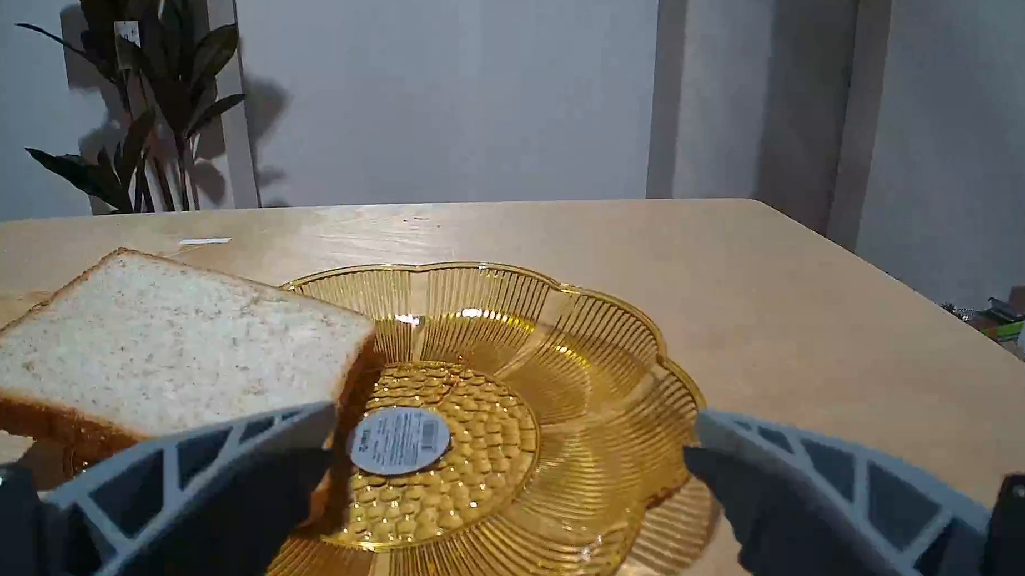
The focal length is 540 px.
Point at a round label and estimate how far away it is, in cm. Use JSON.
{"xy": [395, 439], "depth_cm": 20.7}
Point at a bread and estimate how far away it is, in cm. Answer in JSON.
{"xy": [147, 347], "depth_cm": 18.9}
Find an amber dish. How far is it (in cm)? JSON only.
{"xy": [562, 400], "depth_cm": 22.6}
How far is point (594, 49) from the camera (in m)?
1.552
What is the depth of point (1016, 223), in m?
1.837
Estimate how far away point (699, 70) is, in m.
1.777
